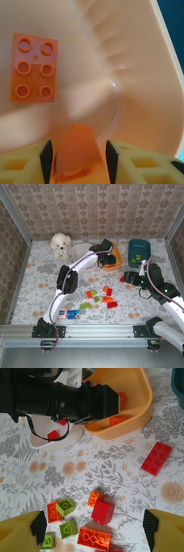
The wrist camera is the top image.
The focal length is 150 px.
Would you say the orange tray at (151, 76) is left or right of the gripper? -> Going by the photo, right.
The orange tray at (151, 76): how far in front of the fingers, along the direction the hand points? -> About 34 mm, forward only.
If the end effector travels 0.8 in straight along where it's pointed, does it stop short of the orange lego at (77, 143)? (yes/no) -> No
